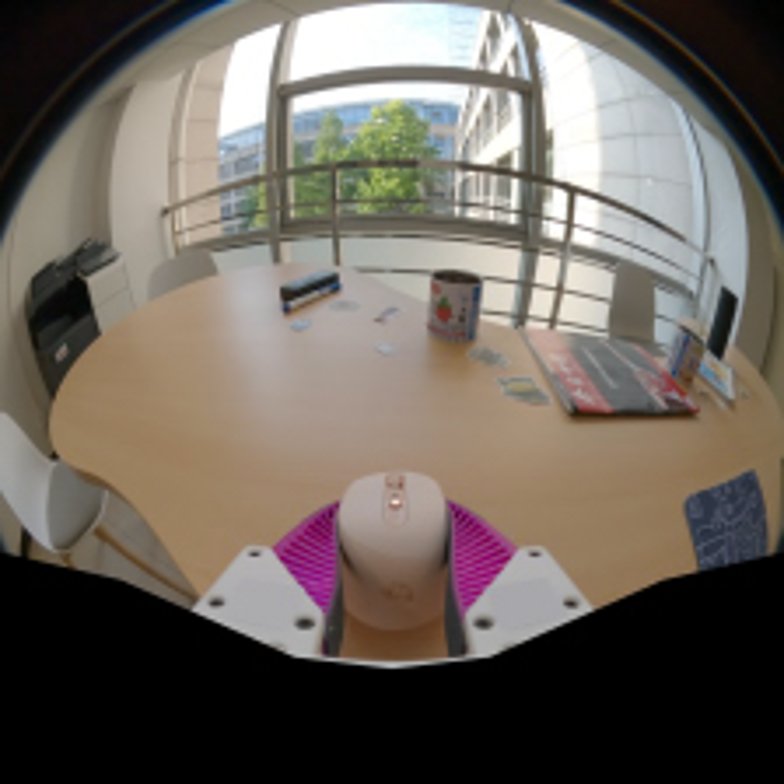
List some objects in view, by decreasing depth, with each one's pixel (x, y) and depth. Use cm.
1. white chair: [631, 306], 108.5 cm
2. white chair: [190, 264], 104.4 cm
3. red and gray magazine: [607, 376], 34.4 cm

